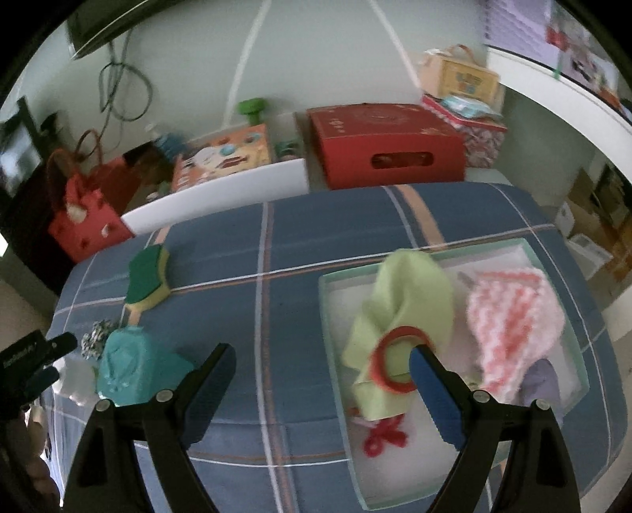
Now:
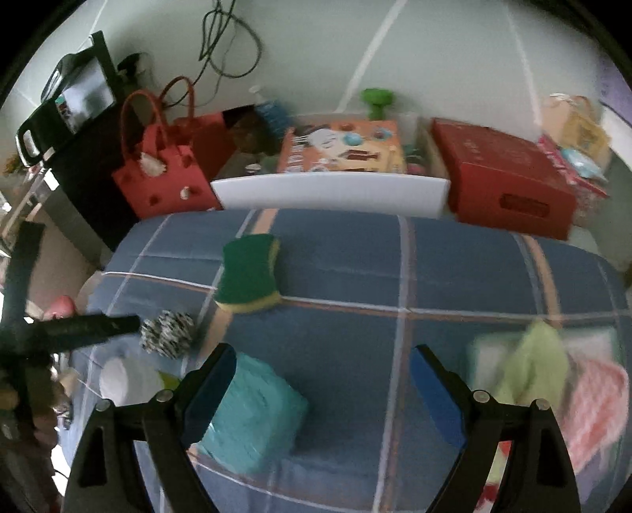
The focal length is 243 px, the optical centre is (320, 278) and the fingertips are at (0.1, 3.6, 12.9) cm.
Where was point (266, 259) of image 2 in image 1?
[156, 263]
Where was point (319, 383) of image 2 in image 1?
[202, 349]
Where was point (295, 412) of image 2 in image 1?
[163, 361]
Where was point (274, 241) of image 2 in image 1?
[163, 248]
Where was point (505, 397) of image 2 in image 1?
[364, 326]
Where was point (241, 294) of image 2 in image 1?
[140, 294]
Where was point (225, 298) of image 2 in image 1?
[130, 300]
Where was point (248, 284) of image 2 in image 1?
[144, 285]
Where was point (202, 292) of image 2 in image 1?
[121, 303]
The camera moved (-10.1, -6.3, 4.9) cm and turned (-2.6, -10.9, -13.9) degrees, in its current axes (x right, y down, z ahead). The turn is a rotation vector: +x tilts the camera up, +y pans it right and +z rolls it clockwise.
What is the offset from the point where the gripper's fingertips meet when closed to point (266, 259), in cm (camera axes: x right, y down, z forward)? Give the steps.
Match in image 1: (156, 263)
Lens distortion: too large to triangulate
Depth by eye ≈ 27.5 cm
Right of the camera = (x - centre x) * depth / focal length = (266 - 320) * 27.5 / 243 = -6.1 cm
Down from the camera = (y - centre y) * depth / focal length = (259 - 278) * 27.5 / 243 = -2.2 cm
From the fingertips = (right, down, depth) - fingertips = (-6.1, -2.2, 27.5) - (0.1, 3.6, 12.9) = (-6.2, -5.8, 14.6) cm
Would the fingertips close on that exact spot? no
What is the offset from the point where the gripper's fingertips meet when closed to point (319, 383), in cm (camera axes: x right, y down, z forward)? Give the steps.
Match in image 1: (202, 349)
Lens distortion: too large to triangulate
Depth by eye ≈ 22.1 cm
Right of the camera ≈ 0.0 cm
Down from the camera ≈ 10.2 cm
From the fingertips = (right, down, depth) - fingertips = (0.0, 10.2, 22.1) - (0.1, 3.6, 12.9) = (-0.1, 6.6, 9.2) cm
Would the fingertips close on that exact spot? no
